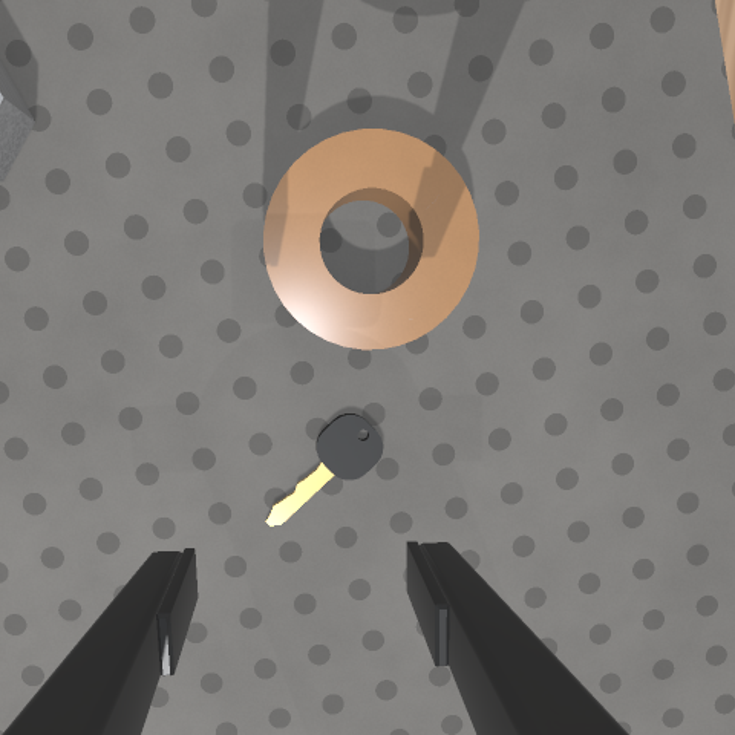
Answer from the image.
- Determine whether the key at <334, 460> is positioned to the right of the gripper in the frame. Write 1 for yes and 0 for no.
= 1
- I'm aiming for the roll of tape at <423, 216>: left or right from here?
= right
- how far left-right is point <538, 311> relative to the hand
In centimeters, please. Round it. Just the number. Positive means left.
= -8
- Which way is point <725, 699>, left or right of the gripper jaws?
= right
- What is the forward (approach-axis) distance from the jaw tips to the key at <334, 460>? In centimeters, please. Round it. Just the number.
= 9
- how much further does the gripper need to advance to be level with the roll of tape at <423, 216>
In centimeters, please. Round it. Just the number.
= 8
